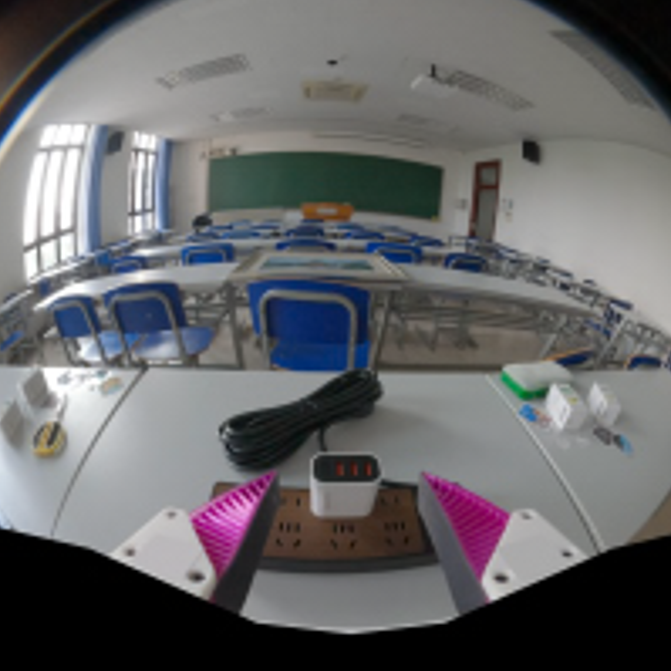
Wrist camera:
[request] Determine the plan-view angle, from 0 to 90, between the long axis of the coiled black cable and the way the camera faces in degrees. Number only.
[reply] 51
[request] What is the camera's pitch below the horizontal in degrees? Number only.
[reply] 25
